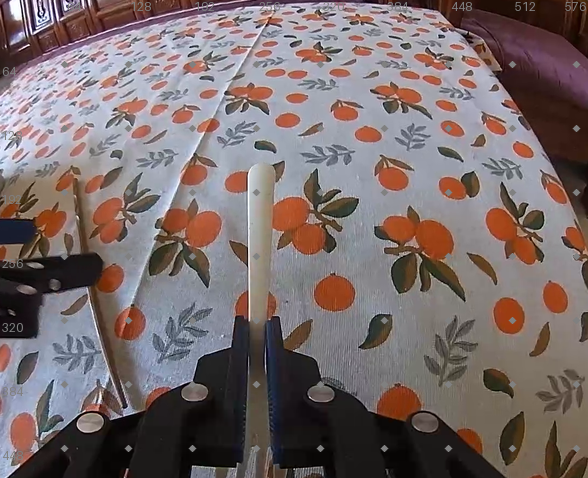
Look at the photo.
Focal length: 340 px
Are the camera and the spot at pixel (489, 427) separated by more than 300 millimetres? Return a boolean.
false
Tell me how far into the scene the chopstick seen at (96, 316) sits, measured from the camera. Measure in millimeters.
171 millimetres
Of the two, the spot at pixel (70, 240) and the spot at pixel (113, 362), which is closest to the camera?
the spot at pixel (113, 362)
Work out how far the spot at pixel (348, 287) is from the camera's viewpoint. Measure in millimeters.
173 millimetres
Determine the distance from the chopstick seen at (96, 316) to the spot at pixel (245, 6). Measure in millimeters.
1064 millimetres
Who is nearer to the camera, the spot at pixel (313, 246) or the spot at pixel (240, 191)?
the spot at pixel (313, 246)
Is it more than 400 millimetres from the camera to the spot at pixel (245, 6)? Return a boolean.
true
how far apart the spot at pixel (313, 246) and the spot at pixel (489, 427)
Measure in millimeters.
138 millimetres
